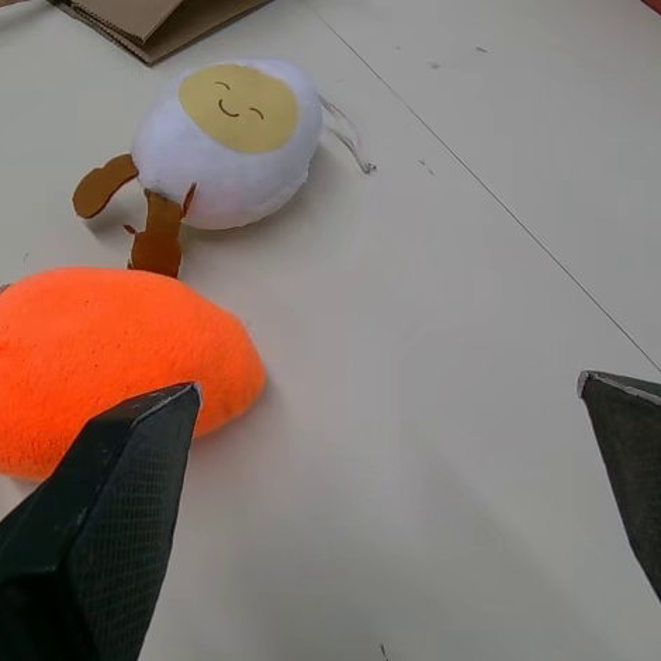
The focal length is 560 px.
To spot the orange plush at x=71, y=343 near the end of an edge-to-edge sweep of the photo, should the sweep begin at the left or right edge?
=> right
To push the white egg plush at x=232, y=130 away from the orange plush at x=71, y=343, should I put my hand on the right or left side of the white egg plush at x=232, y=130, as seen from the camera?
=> left
